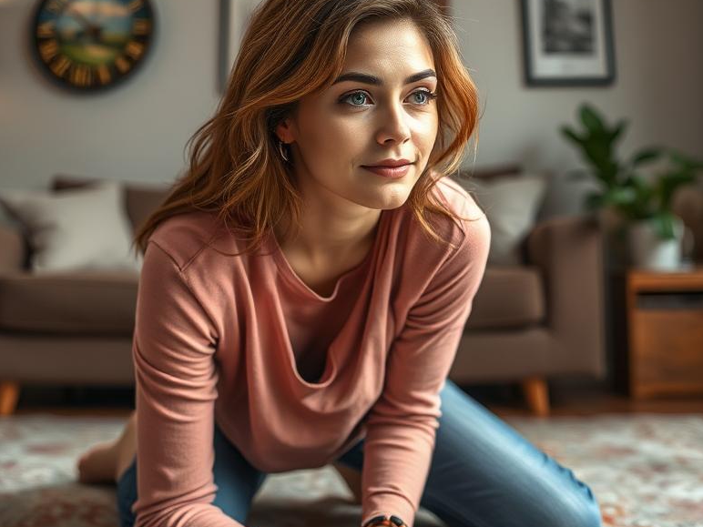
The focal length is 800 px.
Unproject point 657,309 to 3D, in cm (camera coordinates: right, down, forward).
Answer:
(112, 17, 293)

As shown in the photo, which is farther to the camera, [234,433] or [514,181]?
[514,181]

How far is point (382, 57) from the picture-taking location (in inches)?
38.1

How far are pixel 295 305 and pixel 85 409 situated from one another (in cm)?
189

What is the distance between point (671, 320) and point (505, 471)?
1.94 meters

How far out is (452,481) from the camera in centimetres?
122

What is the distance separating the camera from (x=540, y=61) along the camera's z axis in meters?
3.62

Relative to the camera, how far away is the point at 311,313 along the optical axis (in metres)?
1.13

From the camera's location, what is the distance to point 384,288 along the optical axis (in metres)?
1.12

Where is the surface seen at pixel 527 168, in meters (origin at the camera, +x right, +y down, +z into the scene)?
(0.79, -0.42, 3.61)

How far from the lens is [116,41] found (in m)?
3.59

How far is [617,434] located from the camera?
87.3 inches

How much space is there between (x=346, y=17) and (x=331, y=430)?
0.57m

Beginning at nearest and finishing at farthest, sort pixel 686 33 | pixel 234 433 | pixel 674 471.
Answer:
pixel 234 433, pixel 674 471, pixel 686 33

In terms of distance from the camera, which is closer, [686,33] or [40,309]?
[40,309]

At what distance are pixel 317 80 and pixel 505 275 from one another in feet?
5.71

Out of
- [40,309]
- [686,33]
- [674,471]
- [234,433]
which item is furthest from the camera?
[686,33]

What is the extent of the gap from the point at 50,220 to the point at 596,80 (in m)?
2.39

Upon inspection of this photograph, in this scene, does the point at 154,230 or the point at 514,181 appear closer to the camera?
the point at 154,230

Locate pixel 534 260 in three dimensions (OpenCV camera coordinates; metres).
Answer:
(0.63, -0.01, 2.76)

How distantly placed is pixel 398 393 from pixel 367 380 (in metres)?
0.07

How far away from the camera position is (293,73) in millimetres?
970

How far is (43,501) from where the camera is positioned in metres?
1.52
